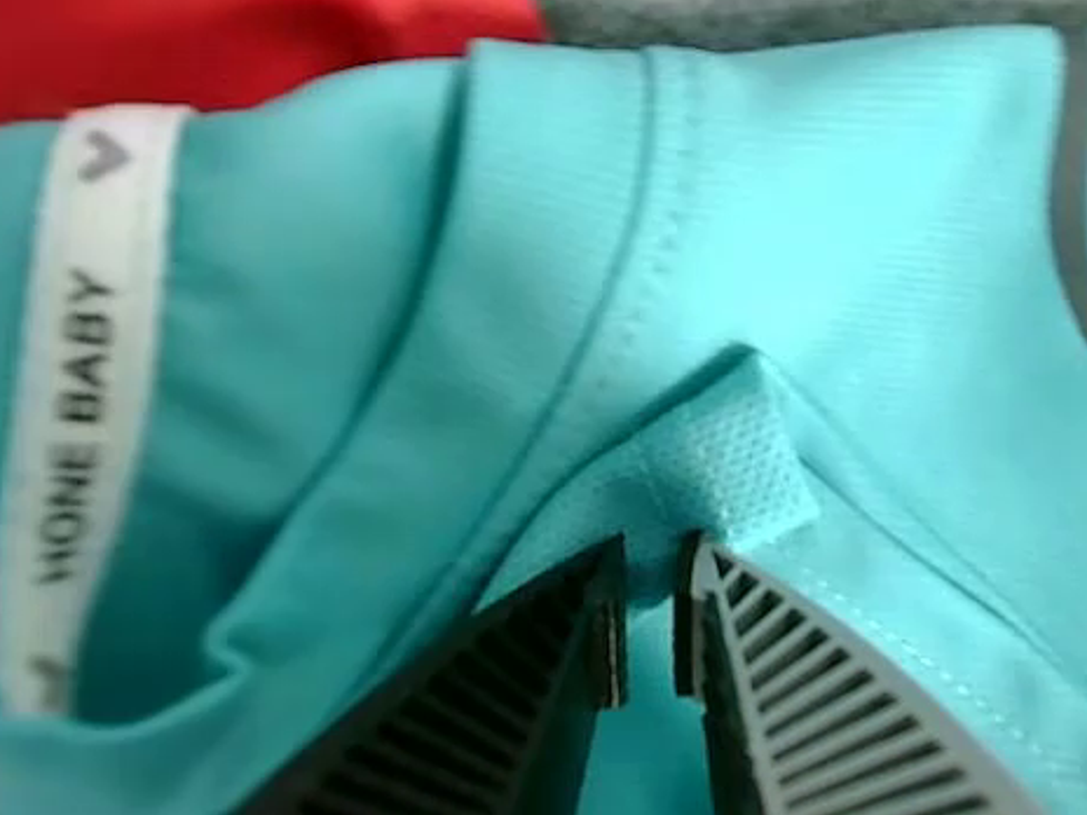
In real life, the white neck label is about 7.1 cm long.
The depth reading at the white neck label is 12.2 cm.
